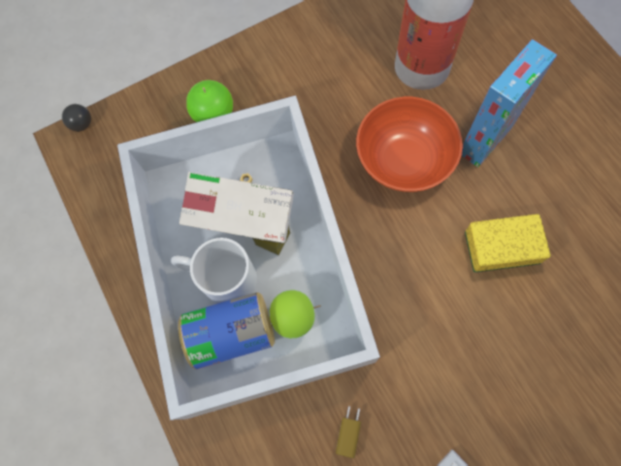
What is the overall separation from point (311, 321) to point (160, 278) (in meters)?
0.215

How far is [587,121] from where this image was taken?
826 millimetres

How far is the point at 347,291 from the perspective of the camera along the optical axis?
2.260 ft

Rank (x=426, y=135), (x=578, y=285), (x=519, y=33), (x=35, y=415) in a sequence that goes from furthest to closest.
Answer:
(x=35, y=415) → (x=519, y=33) → (x=426, y=135) → (x=578, y=285)

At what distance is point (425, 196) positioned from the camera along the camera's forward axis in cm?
80.0

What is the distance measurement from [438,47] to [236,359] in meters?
0.511

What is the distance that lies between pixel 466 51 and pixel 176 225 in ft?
1.748

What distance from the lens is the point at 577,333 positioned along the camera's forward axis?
28.71 inches

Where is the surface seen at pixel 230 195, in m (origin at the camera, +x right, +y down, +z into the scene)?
(-0.104, -0.048, 0.705)

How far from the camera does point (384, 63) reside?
0.875 metres

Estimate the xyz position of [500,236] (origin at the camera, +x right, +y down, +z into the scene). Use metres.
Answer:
(0.256, 0.005, 0.736)

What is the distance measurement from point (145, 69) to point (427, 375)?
159.7cm

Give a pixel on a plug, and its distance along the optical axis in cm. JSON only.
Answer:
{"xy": [348, 437], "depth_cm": 68.4}

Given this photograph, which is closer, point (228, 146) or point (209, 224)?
point (209, 224)

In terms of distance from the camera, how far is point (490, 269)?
0.753 meters

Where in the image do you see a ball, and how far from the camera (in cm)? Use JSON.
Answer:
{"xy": [76, 117], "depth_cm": 82.4}

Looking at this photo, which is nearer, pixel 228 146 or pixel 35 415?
pixel 228 146

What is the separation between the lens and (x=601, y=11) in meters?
1.907

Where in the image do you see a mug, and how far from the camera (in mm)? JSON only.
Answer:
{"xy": [220, 270], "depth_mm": 772}

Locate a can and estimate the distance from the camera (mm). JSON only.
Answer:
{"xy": [225, 330], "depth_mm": 675}

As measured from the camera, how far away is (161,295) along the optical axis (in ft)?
2.355
